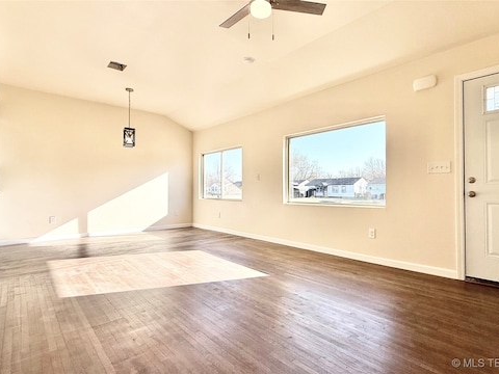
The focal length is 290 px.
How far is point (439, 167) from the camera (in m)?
3.34
